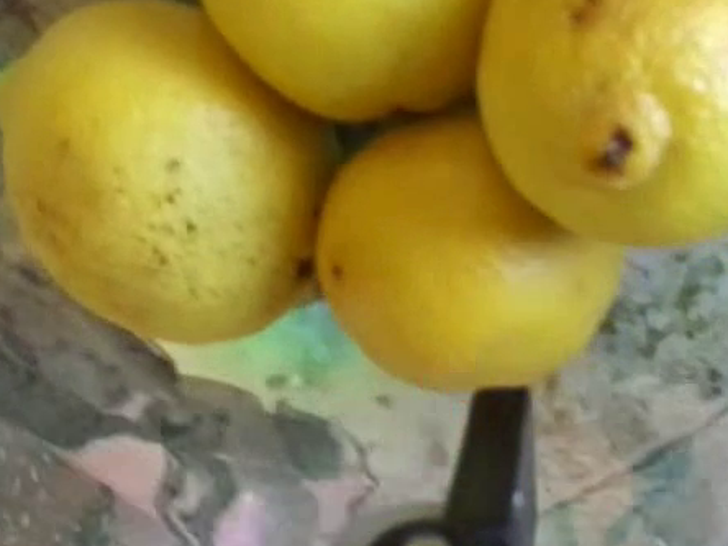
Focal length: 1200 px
Find the depth of the point at <666, 232>. [inches] Tell me briefly. Looks like 7.6 inches.
What's the distance from my viewpoint to the point at <427, 10> in inches? Tell me briefly. The point at <427, 10> sits about 8.2 inches away.
checking depth order, the point at <350, 532> or the point at <568, 125> nearer the camera? Tell me briefly. the point at <568, 125>
How far is the point at <532, 150> from where the picture was taken in inches? Tell me briefly. 7.5 inches, roughly.
what is distance between the point at <427, 10> and the point at <568, 125>
[inches] Tell me briefly. Around 1.5 inches.
Determine whether the point at <681, 145> is located at a distance greater than 17 inches from the camera. Return a boolean. false
Compute the depth of the point at <712, 151> in camera coordinates. [inches] Tell me briefly. 7.1 inches from the camera.
I'm wondering how far the point at <712, 151> is from the point at <532, 150>. [inches] Tell me briefly. Roughly 1.1 inches.
